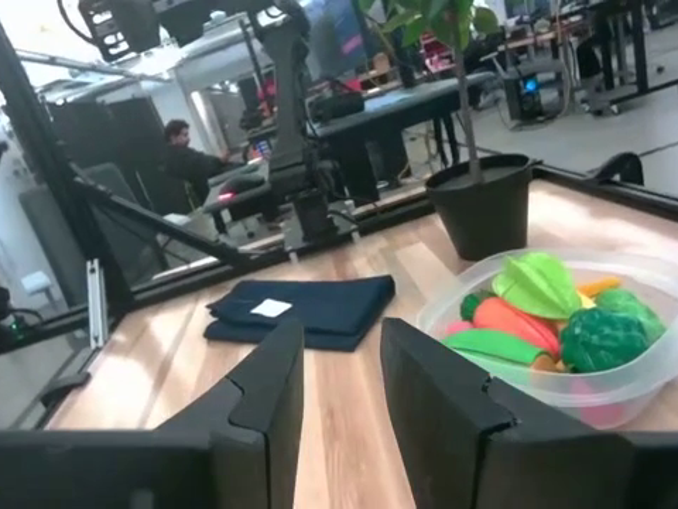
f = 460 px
- pre-approach fingertip alignment for the tub at (675,359) (centimetres): right 20.2 and down 8.9
- the tub at (675,359) offset from the jaw tips along pointing direction (centimetres): 12.6
- the toy produce at (521,324) lateral side relative to the gripper: right
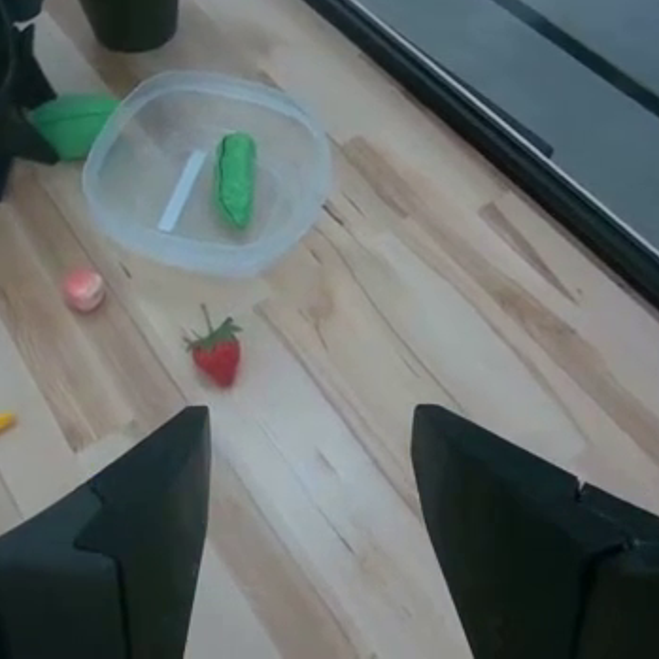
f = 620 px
- the pale flat strip at (184,187) offset from the jaw tips along pointing direction (centimetres): 40.4
- the pale flat strip at (184,187) lateral side relative to the gripper: left
